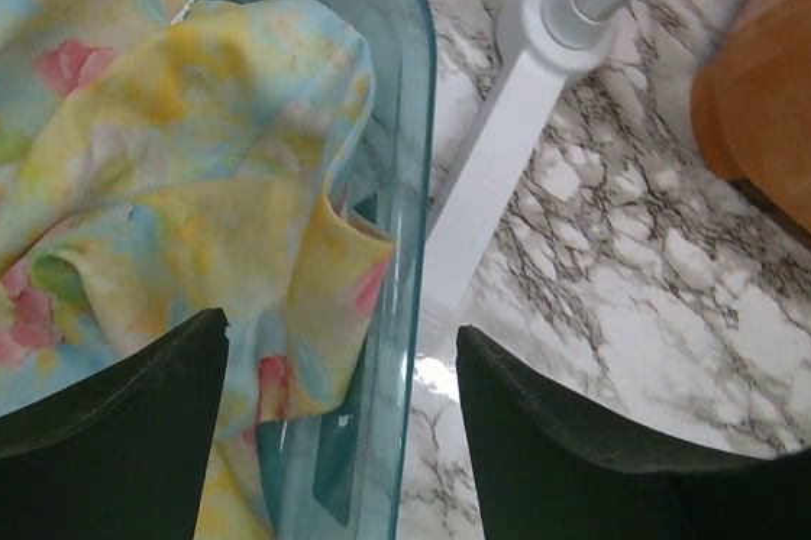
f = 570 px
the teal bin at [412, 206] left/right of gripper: right
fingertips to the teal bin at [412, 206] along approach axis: 2.7 in
